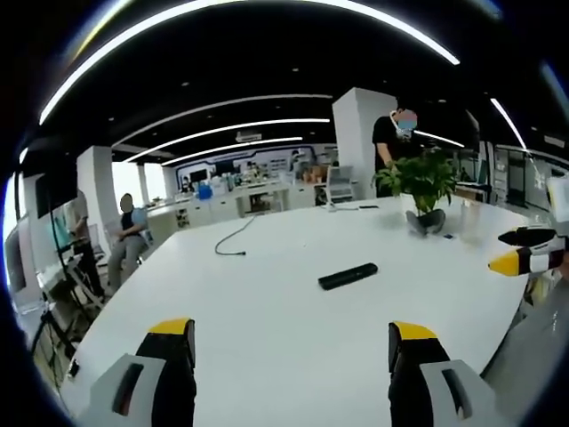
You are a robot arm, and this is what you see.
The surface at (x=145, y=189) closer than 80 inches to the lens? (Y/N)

N

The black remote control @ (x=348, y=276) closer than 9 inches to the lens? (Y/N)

N

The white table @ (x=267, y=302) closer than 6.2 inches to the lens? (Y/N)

N

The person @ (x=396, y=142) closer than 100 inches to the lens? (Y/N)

Y

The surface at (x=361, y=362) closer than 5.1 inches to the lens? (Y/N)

N

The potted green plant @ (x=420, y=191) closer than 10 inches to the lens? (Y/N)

N

